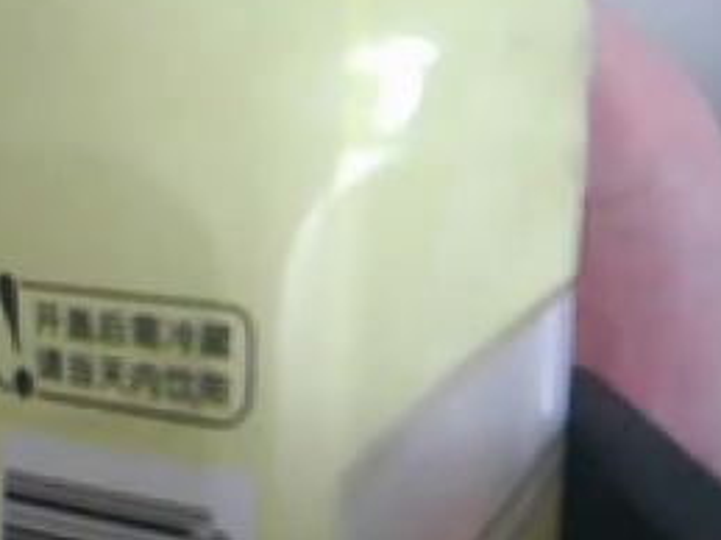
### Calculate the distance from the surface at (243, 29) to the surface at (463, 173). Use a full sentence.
The direct distance between the surface at (243, 29) and the surface at (463, 173) works out to 0.018 meters.

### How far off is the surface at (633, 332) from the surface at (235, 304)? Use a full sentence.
The distance from the surface at (235, 304) to the surface at (633, 332) is 0.089 meters.

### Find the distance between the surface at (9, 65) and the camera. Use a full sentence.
The estimated depth of the surface at (9, 65) from the camera is 0.082 meters.

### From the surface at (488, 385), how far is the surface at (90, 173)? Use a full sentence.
The Euclidean distance from the surface at (488, 385) to the surface at (90, 173) measures 0.030 meters.

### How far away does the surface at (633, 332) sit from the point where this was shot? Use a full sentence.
The surface at (633, 332) has a depth from the camera of 0.162 meters.

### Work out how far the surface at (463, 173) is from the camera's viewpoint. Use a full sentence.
The z-distance from the camera to the surface at (463, 173) is 0.088 meters.

